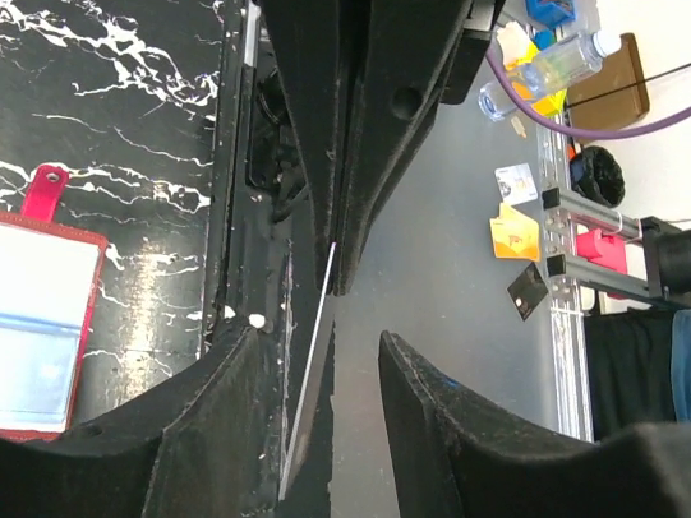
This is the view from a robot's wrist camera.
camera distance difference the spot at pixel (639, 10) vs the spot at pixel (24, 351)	1981 mm
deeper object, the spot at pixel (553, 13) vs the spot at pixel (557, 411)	The spot at pixel (553, 13)
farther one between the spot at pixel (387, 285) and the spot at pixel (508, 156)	The spot at pixel (508, 156)
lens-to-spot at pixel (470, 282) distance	648 mm
